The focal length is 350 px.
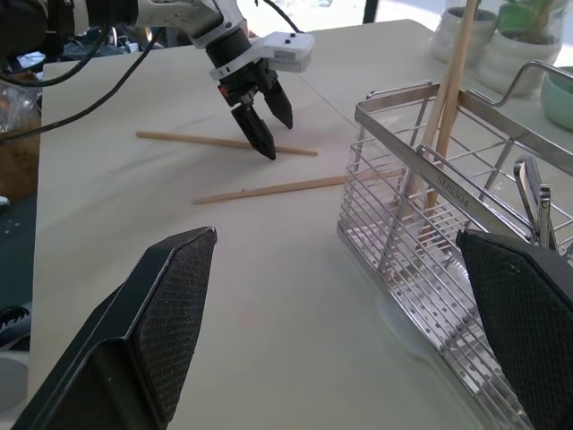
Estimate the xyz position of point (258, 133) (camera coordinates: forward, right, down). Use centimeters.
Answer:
(40.9, -2.7, -9.4)

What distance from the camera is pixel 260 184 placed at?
39.2cm

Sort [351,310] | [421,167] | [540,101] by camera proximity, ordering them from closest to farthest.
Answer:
[421,167]
[351,310]
[540,101]

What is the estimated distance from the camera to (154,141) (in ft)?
1.466

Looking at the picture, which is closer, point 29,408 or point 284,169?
point 29,408

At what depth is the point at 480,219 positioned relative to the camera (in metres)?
0.169

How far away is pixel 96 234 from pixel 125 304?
1.023 ft

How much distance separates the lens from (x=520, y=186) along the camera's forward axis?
6.87 inches

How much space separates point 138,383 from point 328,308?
0.236 m

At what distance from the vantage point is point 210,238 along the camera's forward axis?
0.100 m

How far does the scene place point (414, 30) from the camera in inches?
30.61

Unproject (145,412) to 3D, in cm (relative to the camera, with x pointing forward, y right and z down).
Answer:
(6.5, -2.5, 3.7)

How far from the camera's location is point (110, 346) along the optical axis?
0.184ft

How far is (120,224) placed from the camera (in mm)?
345

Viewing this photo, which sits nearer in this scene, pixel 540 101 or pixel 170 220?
pixel 170 220

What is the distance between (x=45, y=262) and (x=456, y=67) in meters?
0.368

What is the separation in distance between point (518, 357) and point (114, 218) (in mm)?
354

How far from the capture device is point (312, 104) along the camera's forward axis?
52.4 cm

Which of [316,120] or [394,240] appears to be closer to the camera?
[394,240]

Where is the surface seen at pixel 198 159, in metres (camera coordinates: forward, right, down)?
(0.422, -0.100, -0.066)

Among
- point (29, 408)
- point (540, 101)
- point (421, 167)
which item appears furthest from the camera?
point (540, 101)

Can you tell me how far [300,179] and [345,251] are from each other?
0.363 ft

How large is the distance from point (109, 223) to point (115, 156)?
0.114 m
